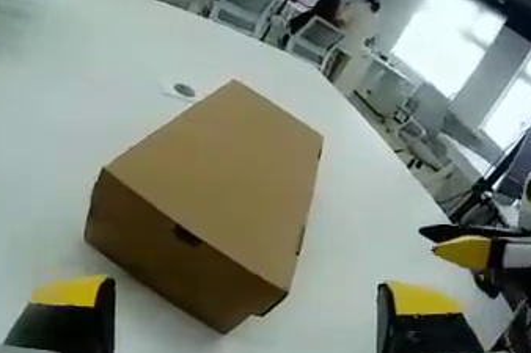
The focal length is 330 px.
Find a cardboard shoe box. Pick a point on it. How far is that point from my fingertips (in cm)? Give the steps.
Where the fingertips would meet: pixel (240, 257), depth ~ 12.4 cm
Cardboard shoe box: pixel (198, 209), depth ~ 23.2 cm
Forward = object depth - fingertip depth = 23.2 - 12.4 = 10.8 cm
Right of the fingertips ~ -3.2 cm
Down from the fingertips ~ 0.6 cm
Straight-line distance = sqrt(forward**2 + right**2 + down**2) = sqrt(10.8**2 + (-3.2)**2 + 0.6**2) = 11.3 cm
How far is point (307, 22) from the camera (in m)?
2.84
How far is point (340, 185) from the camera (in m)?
0.59
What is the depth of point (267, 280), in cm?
20.7
